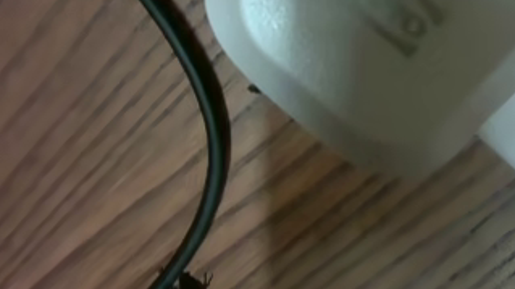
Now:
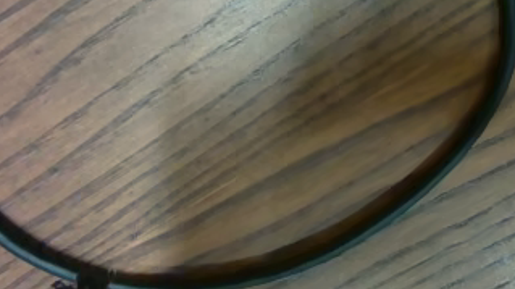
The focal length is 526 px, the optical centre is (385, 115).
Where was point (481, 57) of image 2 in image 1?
[200, 134]
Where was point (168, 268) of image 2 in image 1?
out of view
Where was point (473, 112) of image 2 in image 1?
[210, 186]
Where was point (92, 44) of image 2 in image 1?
out of view
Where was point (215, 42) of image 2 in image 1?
out of view
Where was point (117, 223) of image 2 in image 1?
out of view
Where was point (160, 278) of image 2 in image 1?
out of view
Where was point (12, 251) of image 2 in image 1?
out of view
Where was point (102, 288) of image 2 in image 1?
on the gripper
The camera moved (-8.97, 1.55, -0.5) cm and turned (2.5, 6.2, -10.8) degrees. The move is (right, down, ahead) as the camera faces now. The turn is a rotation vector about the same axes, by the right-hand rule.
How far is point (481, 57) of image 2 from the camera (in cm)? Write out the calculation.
Same point in image 1: (200, 134)
Lens distortion: small
Corrected for the turn = (200, 134) rotated by (-2.5, -6.2, 10.8) degrees = (131, 116)
Disparity in x = 131 - 481 = -350 px
Pixels from centre = 131 - 385 = -254 px
Depth = (focal length × move right - pixels from centre × move ahead) / disparity = (526 × (-8.97) - (-254) × (-0.5)) / (-350) = (-4718.22 - 127) / (-350) = -4845.22 / (-350) = 13.8 cm
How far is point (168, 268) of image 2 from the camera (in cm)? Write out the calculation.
Same point in image 1: out of view, so can't triangulate
Estimated depth ≈ 14.5 cm
